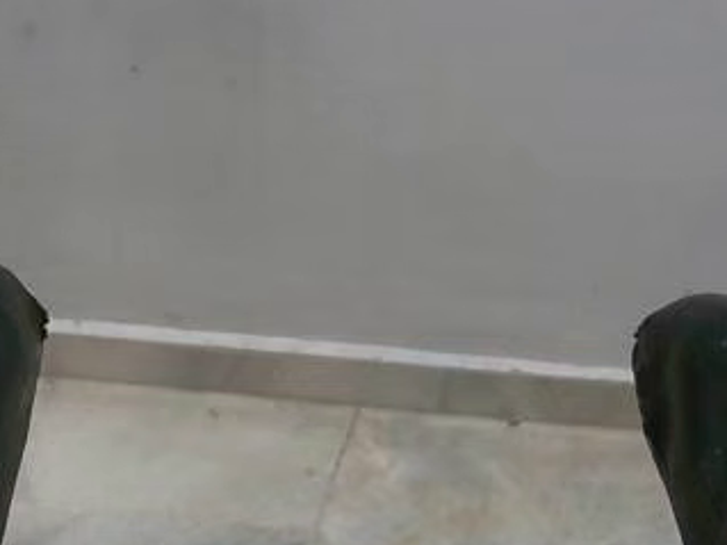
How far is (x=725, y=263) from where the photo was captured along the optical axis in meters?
0.919

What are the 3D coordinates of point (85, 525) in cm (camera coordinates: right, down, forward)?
(-29.2, 26.6, 94.0)

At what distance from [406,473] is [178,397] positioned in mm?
280

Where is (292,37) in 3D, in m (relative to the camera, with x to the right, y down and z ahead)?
(-0.062, -0.203, 0.797)

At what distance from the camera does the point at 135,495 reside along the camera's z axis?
0.967 meters

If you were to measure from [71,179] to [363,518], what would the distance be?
459 millimetres

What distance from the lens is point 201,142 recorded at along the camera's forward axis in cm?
86.0

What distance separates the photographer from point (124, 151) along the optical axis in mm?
872

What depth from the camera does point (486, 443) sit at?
3.398ft

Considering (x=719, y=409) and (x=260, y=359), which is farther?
(x=260, y=359)

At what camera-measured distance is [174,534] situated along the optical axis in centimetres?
93.6

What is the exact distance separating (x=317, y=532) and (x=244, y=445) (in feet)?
0.443

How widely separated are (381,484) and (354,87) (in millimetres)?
429

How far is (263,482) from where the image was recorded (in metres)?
0.986

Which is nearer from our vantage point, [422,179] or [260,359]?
[422,179]

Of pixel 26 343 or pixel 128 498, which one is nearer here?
pixel 26 343

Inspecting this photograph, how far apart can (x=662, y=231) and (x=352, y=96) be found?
322 millimetres

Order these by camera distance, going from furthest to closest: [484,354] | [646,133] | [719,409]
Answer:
[484,354] > [646,133] > [719,409]

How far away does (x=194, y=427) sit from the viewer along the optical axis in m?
1.035

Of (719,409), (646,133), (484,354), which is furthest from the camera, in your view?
(484,354)

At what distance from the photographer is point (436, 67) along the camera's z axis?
2.649ft

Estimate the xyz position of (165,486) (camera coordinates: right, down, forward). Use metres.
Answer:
(-0.215, 0.232, 0.978)

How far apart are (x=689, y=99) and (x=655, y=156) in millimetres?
57
